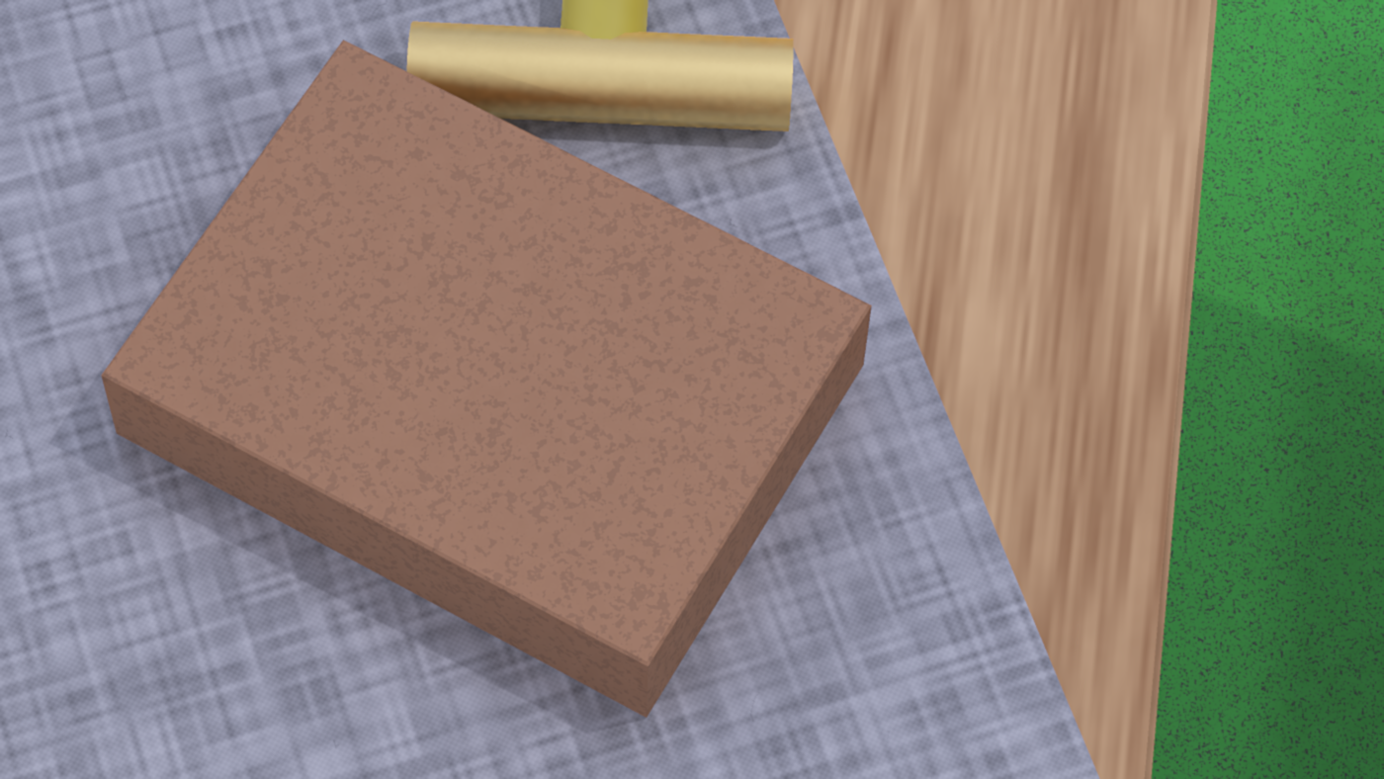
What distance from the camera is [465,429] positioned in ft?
3.28

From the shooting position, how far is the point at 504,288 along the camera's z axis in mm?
1020

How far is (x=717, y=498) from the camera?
99.3cm

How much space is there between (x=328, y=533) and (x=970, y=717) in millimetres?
181

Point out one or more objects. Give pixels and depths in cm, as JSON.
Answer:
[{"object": "hammer", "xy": [609, 70], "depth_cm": 106.7}]

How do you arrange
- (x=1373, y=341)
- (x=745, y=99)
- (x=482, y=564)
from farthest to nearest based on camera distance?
(x=1373, y=341) → (x=745, y=99) → (x=482, y=564)

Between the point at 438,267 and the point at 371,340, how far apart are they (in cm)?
2.9

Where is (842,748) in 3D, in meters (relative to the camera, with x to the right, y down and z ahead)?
(0.040, 0.096, 1.002)

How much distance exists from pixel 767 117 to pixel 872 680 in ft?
0.56

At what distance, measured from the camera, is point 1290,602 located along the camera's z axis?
1.91m

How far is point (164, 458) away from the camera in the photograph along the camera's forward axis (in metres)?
1.03

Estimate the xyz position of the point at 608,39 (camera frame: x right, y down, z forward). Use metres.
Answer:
(-0.024, -0.100, 1.071)

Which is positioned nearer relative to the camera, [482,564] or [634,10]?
[482,564]

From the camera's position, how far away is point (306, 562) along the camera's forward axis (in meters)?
1.02

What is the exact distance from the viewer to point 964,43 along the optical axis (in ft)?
3.62

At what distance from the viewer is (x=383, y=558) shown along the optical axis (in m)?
1.01

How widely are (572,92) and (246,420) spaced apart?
0.14 m

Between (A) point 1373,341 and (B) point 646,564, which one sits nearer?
(B) point 646,564
